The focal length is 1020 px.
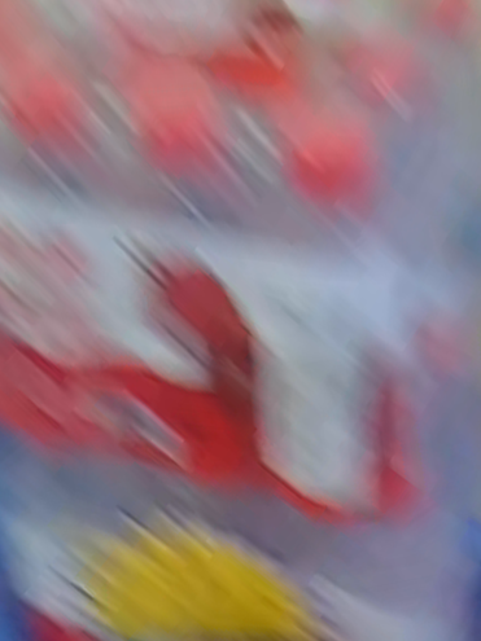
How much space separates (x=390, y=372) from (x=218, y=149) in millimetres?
105

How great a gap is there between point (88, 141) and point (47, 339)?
92 mm

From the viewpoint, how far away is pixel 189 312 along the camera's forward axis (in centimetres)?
40.0

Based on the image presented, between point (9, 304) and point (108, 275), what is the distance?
0.068m

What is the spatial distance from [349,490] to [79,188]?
162mm

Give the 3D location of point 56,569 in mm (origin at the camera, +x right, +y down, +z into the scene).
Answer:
(-101, 136, 550)

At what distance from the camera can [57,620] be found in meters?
0.582

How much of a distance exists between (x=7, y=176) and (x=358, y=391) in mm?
164

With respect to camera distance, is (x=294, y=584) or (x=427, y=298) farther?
(x=294, y=584)

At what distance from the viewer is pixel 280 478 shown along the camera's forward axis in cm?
43.2

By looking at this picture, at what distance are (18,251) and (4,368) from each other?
72mm

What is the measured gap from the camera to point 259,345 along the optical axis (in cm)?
39.2

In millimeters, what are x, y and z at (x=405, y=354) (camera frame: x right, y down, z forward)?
(65, 13, 405)

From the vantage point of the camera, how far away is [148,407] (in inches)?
17.62

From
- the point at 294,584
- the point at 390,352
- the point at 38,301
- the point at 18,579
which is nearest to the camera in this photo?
the point at 390,352

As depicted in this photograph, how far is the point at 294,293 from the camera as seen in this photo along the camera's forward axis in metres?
0.365

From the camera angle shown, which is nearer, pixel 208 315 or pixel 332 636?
pixel 208 315

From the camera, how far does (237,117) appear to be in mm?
376

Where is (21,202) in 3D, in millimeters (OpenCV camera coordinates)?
(-87, -46, 418)

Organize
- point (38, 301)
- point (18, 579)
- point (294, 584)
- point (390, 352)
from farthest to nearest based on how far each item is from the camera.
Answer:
point (18, 579)
point (294, 584)
point (38, 301)
point (390, 352)

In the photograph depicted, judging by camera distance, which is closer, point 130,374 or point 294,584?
point 130,374

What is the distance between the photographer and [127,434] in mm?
464

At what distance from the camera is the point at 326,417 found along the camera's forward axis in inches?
15.62
